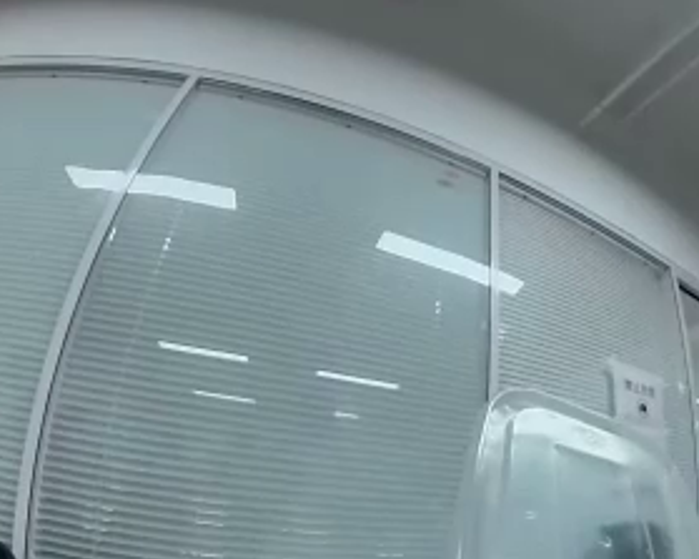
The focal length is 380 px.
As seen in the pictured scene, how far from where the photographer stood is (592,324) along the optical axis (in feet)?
4.00

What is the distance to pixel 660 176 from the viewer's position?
6.806 feet

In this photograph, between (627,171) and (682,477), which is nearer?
(682,477)

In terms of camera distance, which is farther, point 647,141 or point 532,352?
point 647,141

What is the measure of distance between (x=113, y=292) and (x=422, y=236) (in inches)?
33.11

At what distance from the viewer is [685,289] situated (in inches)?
62.87

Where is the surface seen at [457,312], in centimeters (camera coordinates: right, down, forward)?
(30.9, 8.6, 108.2)

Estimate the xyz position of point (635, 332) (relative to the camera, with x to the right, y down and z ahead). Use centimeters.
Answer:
(116.1, 14.5, 127.6)

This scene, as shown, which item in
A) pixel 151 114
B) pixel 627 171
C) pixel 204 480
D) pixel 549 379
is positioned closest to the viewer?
pixel 204 480

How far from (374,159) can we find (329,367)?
2.420ft

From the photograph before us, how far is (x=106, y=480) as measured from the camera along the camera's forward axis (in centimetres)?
68.7

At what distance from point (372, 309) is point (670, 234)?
1.94 metres

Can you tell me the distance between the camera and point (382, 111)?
1457 mm

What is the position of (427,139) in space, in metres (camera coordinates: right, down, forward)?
(0.261, -0.521, 1.413)

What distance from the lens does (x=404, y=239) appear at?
1169 millimetres

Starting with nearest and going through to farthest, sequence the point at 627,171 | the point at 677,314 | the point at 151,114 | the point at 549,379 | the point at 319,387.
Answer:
the point at 319,387 < the point at 549,379 < the point at 151,114 < the point at 677,314 < the point at 627,171

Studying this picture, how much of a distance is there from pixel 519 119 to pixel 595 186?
0.49 meters

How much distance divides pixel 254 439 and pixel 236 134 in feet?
2.98

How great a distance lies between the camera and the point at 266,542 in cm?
67.7

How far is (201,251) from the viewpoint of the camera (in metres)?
1.00

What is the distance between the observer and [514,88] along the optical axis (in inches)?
74.87

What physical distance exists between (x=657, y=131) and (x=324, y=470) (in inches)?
110.89
